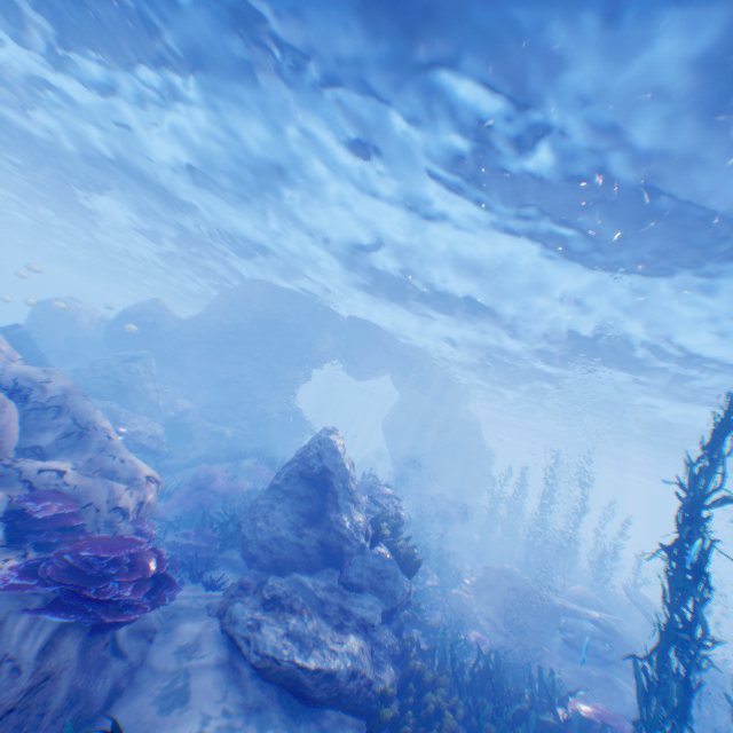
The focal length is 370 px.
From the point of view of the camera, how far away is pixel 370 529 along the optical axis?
325 inches

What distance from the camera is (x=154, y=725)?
4512mm

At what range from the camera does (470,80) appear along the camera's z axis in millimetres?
7965

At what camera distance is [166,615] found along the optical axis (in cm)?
639

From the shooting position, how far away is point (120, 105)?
13.0 m

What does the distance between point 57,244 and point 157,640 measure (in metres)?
48.1

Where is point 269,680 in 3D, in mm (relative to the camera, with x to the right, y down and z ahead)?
(-1394, 4527, 5277)

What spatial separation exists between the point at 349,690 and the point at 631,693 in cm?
1026

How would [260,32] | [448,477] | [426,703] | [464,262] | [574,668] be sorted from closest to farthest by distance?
[426,703] < [260,32] < [574,668] < [464,262] < [448,477]

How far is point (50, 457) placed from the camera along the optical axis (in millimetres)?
7688

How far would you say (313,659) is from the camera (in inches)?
212

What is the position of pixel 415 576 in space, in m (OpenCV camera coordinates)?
(1.60, 6.91, 12.05)

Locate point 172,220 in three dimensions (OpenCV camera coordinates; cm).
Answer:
(-1140, -857, 2152)

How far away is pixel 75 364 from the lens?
73.5 ft

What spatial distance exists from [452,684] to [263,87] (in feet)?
49.1

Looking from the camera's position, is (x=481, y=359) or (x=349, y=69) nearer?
(x=349, y=69)

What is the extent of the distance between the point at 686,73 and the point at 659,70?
45 centimetres

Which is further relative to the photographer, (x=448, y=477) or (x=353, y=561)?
(x=448, y=477)

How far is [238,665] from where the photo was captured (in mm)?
5434

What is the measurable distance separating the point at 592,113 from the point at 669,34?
65.0 inches

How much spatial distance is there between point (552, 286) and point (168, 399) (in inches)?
828

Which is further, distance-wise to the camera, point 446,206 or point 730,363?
point 730,363

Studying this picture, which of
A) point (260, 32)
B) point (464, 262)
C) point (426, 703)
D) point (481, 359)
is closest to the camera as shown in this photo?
point (426, 703)
